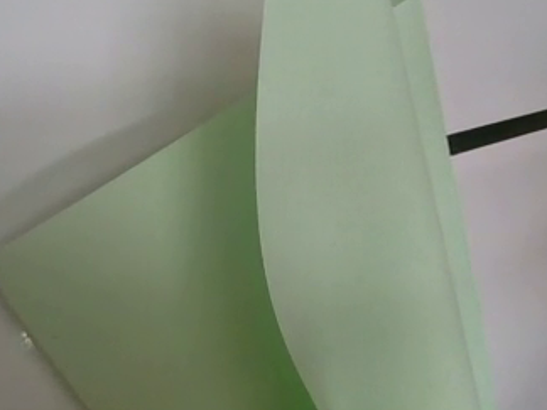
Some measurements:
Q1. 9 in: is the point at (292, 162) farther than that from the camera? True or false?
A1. False.

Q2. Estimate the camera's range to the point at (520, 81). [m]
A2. 0.138 m.

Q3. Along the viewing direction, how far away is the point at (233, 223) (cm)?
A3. 9.5 cm.

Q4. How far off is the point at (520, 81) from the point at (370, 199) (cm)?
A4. 5.8 cm.

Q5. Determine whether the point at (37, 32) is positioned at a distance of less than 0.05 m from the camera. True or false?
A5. False.

